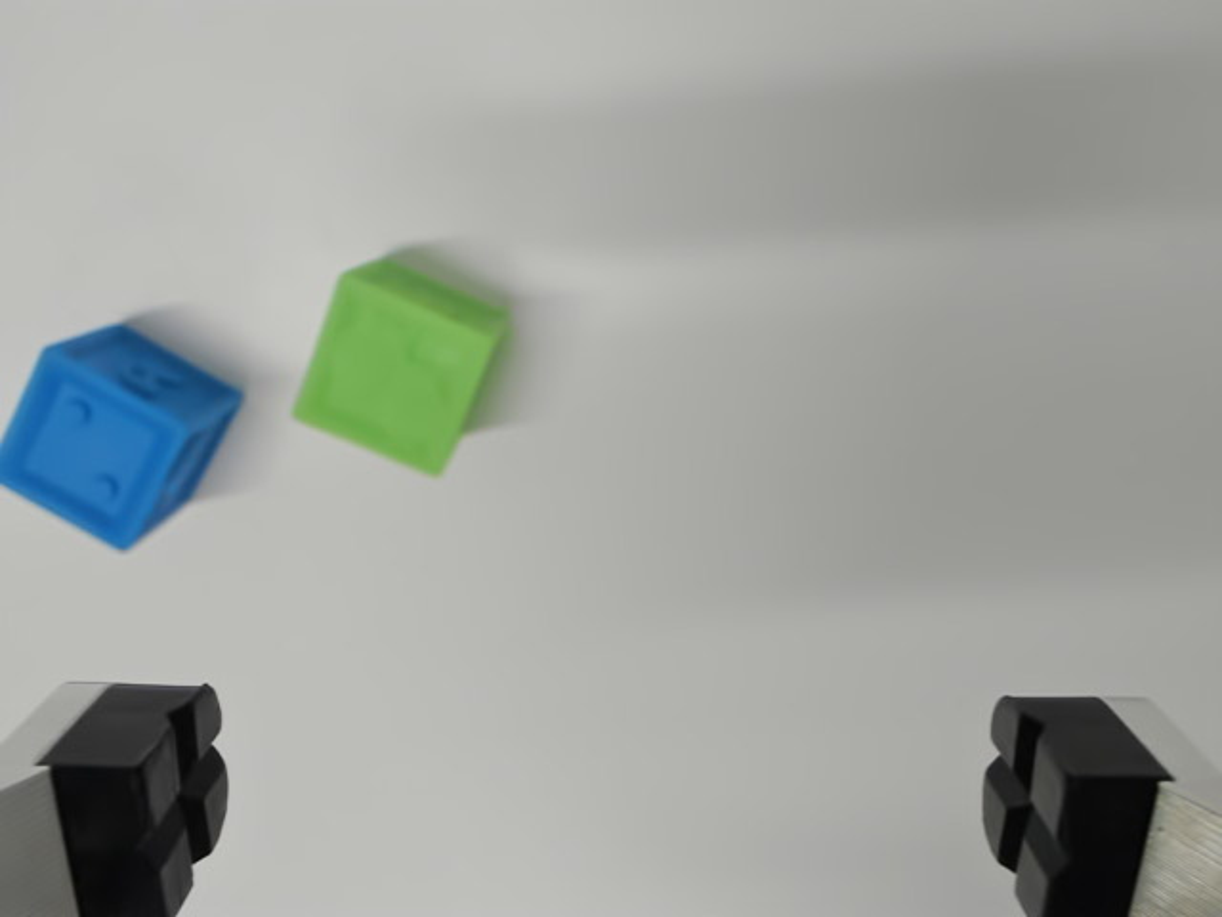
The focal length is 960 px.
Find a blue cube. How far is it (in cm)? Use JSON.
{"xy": [117, 430], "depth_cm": 33.8}
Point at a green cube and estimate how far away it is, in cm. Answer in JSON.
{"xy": [405, 352], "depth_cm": 32.7}
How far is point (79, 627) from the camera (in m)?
0.412
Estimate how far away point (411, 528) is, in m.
0.400
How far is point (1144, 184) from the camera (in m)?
0.362
